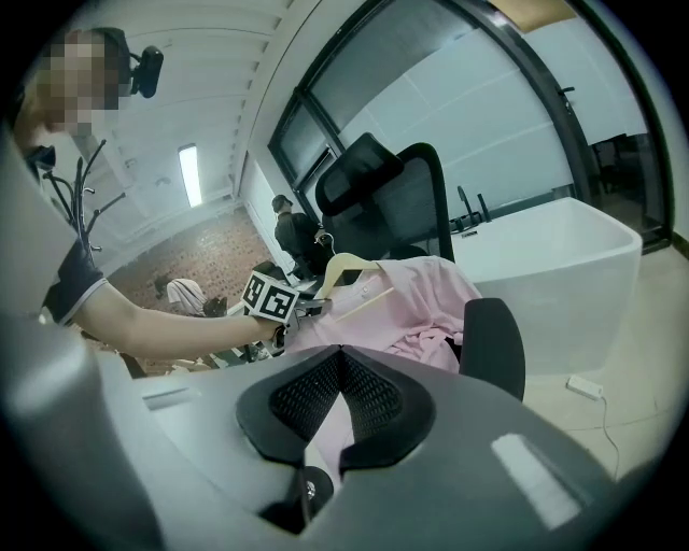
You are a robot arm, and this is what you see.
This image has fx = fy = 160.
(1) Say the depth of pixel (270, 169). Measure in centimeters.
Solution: Along the camera's viewing axis, pixel (270, 169) is 189.4 cm out.
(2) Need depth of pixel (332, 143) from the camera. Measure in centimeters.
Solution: The depth of pixel (332, 143) is 132.8 cm.
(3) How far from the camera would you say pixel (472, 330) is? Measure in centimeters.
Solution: Measured from the camera, pixel (472, 330) is 21.6 cm away.
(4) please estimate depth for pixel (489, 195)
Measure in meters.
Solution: The range from the camera to pixel (489, 195) is 0.852 m.
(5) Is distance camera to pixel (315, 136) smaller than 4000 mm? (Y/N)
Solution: Y.
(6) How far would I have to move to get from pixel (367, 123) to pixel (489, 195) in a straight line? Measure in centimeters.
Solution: Pixel (489, 195) lies at a distance from pixel (367, 123) of about 112.6 cm.
